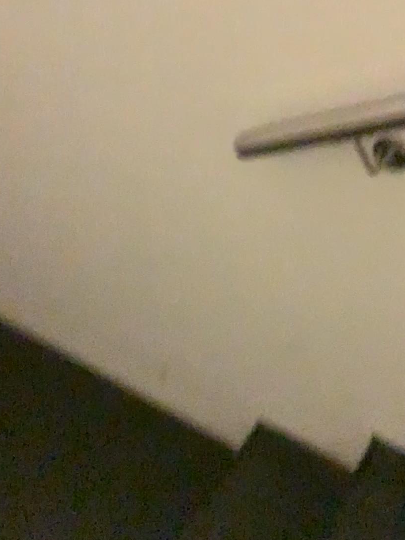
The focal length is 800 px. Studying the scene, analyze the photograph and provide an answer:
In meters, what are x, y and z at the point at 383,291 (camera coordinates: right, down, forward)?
(0.30, 0.04, 1.33)

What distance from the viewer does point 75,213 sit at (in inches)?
66.4

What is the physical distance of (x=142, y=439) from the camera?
2083 mm

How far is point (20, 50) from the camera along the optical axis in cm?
147

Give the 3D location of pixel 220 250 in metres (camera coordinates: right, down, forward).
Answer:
(0.03, -0.04, 1.50)

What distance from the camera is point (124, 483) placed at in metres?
2.01

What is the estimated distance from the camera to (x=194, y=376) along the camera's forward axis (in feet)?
6.01

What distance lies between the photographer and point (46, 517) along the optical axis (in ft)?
6.38

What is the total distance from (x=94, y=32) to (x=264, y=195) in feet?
1.29

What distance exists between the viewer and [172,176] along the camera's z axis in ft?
4.75

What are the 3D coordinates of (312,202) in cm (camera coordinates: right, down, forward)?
(18, -11, 129)

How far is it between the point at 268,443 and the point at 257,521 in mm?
175

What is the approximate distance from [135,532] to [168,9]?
4.06 ft

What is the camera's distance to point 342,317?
143cm

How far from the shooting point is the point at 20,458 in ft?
6.76
